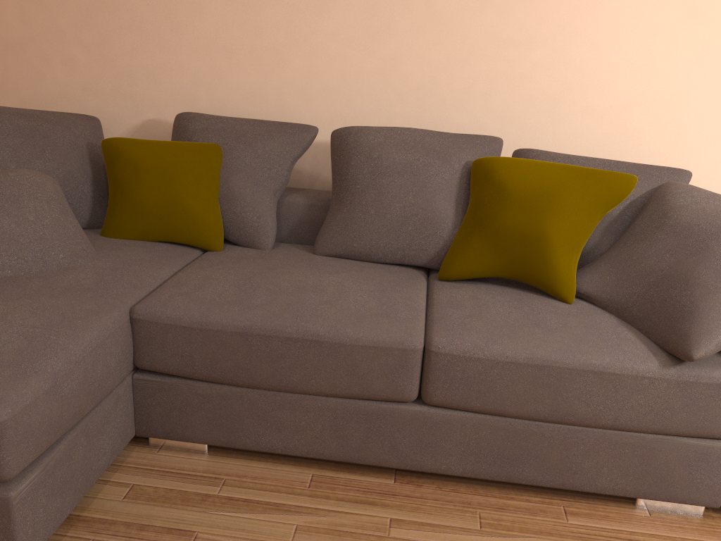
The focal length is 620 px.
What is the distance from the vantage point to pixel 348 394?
208cm

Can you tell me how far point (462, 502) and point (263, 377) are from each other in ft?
2.59

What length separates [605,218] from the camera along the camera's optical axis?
8.20 ft

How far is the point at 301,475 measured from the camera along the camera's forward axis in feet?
7.13

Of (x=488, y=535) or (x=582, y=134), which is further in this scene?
(x=582, y=134)

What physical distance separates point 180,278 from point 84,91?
1.62 meters

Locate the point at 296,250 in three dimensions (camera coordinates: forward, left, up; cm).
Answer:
(283, 29, 9)

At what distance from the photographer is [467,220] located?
2.54 m

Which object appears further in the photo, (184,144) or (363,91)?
(363,91)

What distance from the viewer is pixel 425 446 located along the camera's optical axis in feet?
6.93

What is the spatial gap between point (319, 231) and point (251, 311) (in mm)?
931

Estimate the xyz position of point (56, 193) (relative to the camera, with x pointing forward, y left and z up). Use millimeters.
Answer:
(2513, 1223, 310)

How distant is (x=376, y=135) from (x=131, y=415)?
1508 millimetres

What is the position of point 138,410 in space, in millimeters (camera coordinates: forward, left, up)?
(2208, 785, -494)

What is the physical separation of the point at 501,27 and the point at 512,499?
84.7 inches

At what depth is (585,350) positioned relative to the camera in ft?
6.51

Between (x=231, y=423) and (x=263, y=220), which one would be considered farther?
(x=263, y=220)

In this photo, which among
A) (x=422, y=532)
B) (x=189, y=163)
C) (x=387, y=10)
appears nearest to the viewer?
(x=422, y=532)

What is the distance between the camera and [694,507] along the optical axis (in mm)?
2097

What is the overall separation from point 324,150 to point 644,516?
2.21 meters

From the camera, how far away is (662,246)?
2.16 meters

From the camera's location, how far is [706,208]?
2172 mm

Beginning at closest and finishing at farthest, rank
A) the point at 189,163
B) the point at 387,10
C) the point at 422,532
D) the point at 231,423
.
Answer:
the point at 422,532, the point at 231,423, the point at 189,163, the point at 387,10
